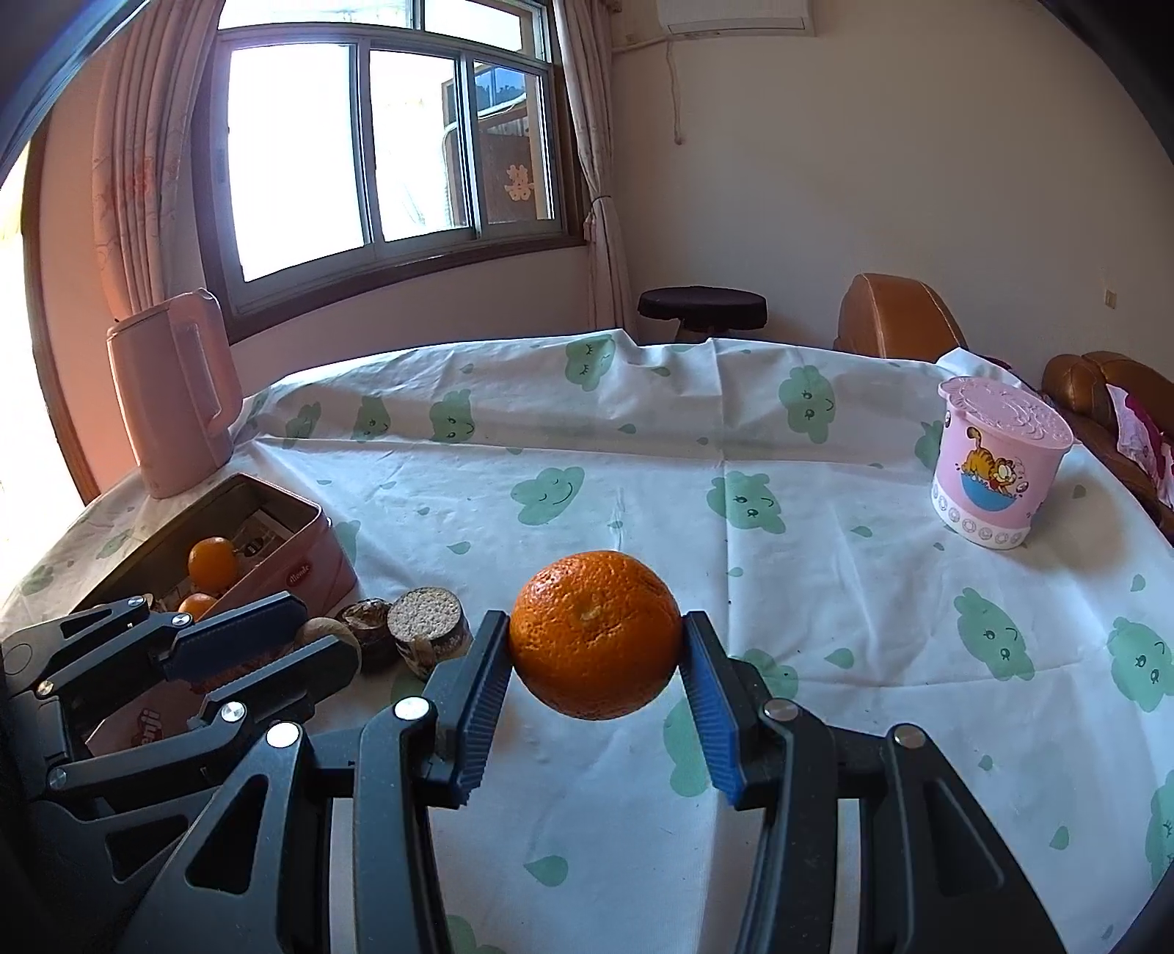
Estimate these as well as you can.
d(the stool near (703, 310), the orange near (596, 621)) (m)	1.916
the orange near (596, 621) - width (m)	0.043
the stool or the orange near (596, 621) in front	orange
